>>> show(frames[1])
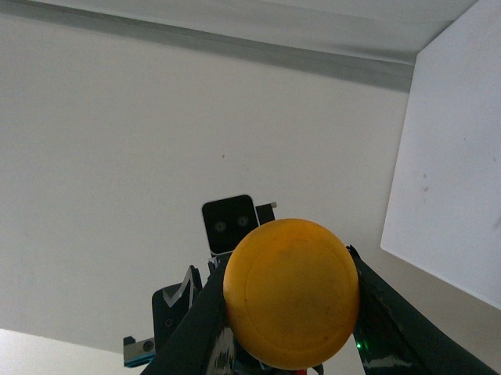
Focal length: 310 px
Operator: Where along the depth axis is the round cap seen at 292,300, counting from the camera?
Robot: ~3.1 inches
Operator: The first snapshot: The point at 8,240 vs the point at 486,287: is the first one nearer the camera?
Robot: no
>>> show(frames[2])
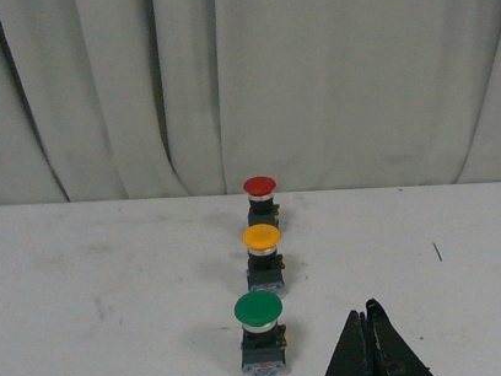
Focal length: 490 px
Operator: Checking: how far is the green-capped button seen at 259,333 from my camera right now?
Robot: ~14.9 inches
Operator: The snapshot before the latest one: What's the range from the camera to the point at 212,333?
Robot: ~2.7 inches
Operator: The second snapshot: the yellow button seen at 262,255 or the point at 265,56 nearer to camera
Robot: the yellow button seen at 262,255
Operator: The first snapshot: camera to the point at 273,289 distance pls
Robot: ~3.1 inches
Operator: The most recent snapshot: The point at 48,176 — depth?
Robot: ~28.0 inches
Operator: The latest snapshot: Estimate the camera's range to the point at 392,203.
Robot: ~25.8 inches
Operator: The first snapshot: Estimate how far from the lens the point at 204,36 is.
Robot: ~30.0 inches
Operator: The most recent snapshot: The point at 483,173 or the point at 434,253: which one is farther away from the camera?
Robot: the point at 483,173
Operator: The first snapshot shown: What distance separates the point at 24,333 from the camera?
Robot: ~31.8 inches
